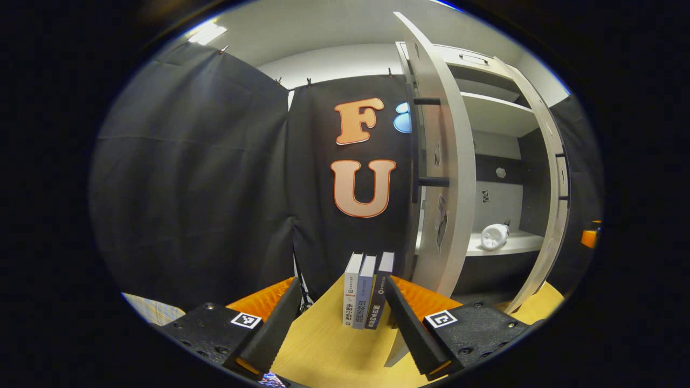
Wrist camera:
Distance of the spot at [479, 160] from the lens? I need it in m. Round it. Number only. 0.56
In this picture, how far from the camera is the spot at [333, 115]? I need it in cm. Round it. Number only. 88
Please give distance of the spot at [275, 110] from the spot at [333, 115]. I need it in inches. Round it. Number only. 13
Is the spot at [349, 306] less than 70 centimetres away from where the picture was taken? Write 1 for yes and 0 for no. 1
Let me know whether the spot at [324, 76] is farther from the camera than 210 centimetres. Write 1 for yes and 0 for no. 0
